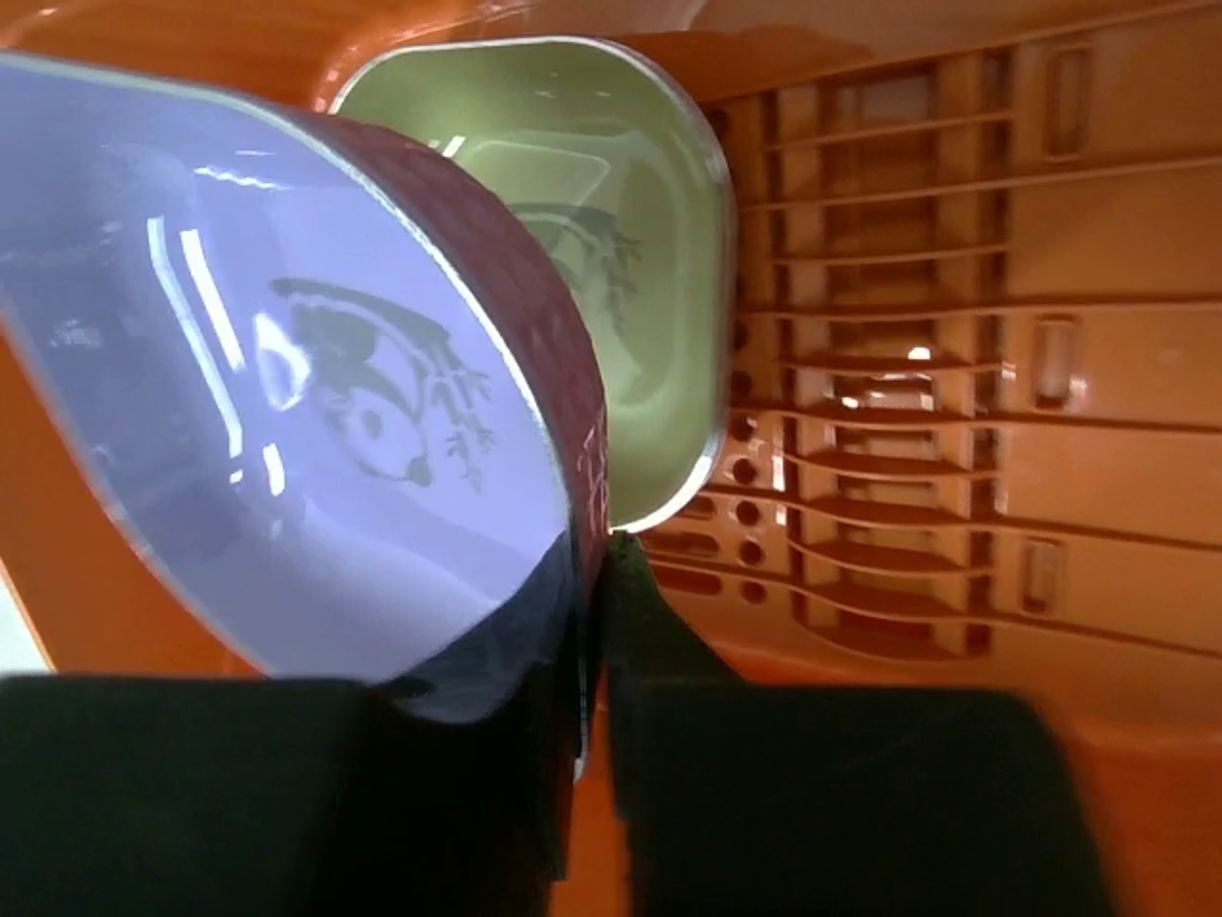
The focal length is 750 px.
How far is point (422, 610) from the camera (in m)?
0.183
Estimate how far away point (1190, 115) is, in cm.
16.2
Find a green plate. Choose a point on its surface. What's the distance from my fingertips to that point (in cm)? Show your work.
Where the fingertips would meet: pixel (598, 549), depth ≈ 14.9 cm
Green plate: pixel (611, 230), depth ≈ 24.0 cm
Forward = object depth − fingertip depth = 24.0 − 14.9 = 9.1 cm
Right of the fingertips ≈ 0.1 cm
Down from the fingertips ≈ -9.0 cm
Total distance = √(forward² + right² + down²) = √(9.1² + 0.1² + (-9.0)²) = 12.8 cm
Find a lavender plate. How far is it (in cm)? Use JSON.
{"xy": [289, 402], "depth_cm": 18.2}
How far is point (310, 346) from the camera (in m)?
0.169
